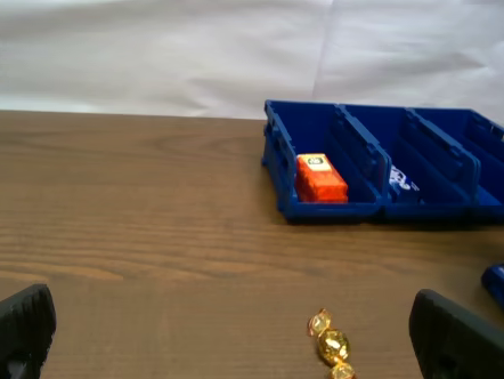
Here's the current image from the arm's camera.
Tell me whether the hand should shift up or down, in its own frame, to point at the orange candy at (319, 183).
down
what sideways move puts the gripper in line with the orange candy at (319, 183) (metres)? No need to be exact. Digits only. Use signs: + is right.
0.08
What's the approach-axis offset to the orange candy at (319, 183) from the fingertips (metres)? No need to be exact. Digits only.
0.28
